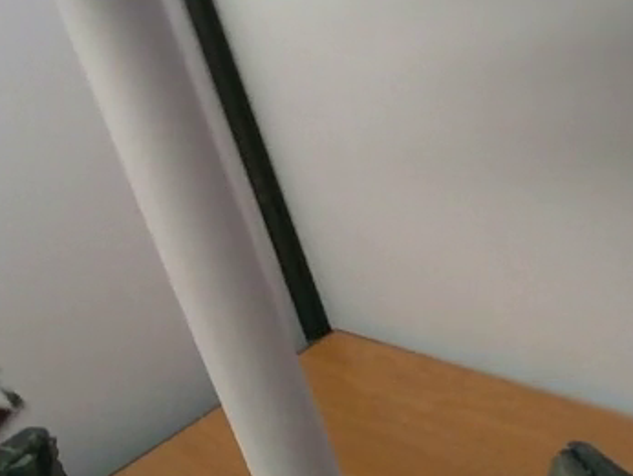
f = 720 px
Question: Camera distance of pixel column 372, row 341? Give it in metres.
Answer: 0.861

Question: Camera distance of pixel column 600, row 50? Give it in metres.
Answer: 0.479

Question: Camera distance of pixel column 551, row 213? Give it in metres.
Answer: 0.579

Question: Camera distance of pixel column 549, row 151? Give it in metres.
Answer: 0.552

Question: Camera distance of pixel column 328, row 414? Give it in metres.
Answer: 0.745

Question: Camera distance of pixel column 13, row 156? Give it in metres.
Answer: 0.756

